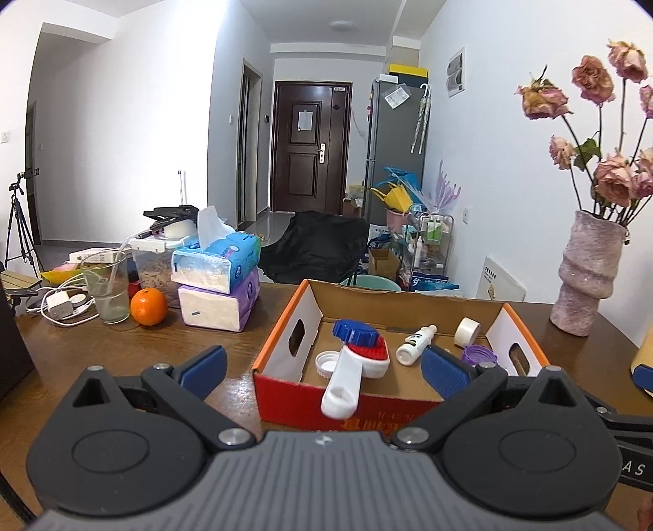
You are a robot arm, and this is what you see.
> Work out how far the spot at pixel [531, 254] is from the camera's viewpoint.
I'd estimate 104.4 cm.
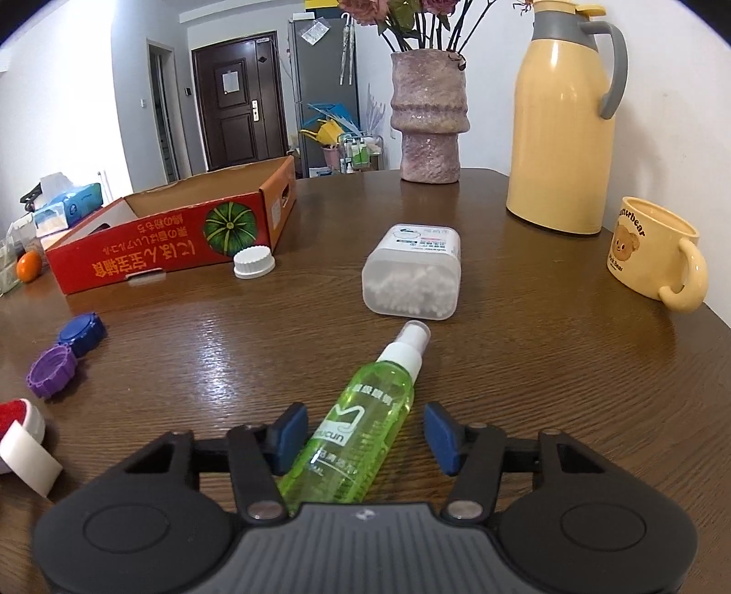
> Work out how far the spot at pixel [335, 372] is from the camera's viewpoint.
I'd estimate 20.3 cm.
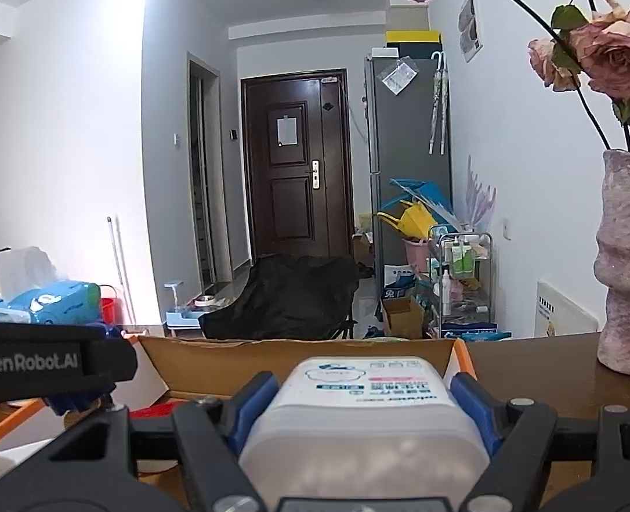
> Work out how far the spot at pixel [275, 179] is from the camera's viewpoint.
I'd estimate 474.3 cm.
